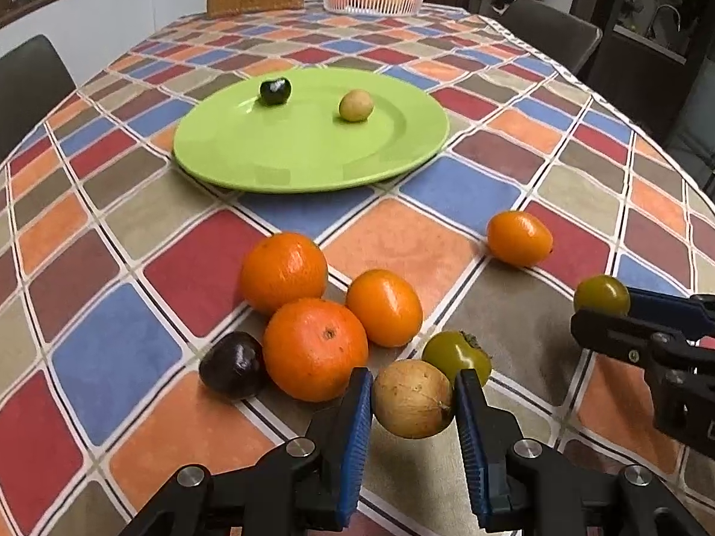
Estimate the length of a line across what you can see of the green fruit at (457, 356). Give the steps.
Physical size ≈ 2.7 cm
Edge pixels: (433, 336), (486, 380)
Size in the image = √((486 - 433)² + (380 - 336)²) = 69 px
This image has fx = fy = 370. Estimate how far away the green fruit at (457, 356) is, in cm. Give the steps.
Depth = focal length · physical size / size in the image = 370 · 2.7 / 69 = 14.5 cm
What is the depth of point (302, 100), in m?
0.303
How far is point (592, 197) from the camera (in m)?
0.275
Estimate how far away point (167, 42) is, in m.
0.501
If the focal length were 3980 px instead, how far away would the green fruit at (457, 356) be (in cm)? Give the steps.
Depth = focal length · physical size / size in the image = 3980 · 2.7 / 69 = 155.7 cm
